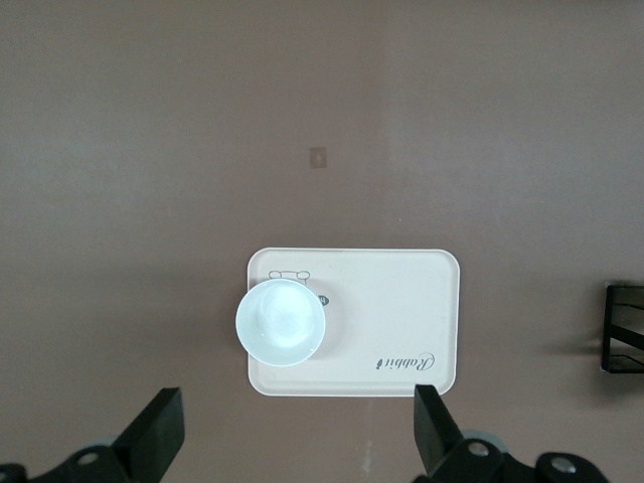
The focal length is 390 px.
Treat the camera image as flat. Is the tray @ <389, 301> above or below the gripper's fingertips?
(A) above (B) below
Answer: A
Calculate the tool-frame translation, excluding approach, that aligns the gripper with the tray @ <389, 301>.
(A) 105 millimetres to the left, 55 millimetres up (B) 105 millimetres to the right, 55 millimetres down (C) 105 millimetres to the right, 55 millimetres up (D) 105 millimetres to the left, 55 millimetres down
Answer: B
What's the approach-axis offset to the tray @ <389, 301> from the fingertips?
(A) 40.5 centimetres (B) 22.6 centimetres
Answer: A
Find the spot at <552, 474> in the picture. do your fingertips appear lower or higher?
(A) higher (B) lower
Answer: A
